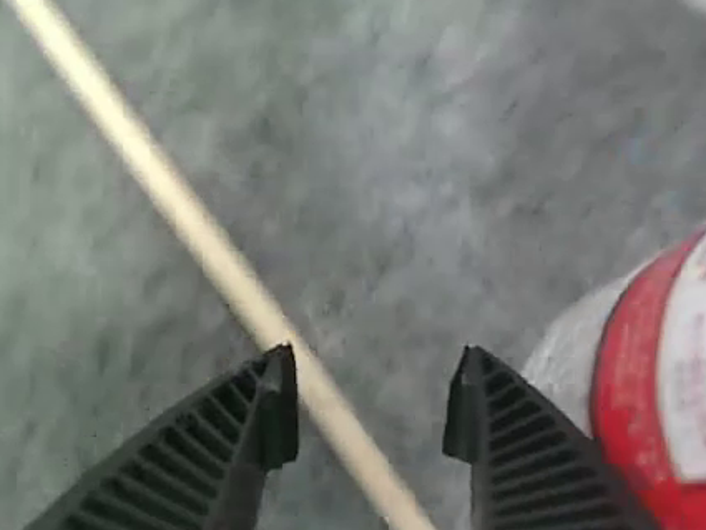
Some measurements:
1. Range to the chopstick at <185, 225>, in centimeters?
Roughly 14.3 cm.
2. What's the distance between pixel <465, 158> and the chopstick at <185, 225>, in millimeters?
Roughly 65 mm.
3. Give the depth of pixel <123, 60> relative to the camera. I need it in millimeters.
Roughly 161 mm.
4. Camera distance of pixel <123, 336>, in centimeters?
Roughly 13.3 cm.
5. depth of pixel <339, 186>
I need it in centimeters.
Roughly 15.9 cm.
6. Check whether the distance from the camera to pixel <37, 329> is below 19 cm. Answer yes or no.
Yes.
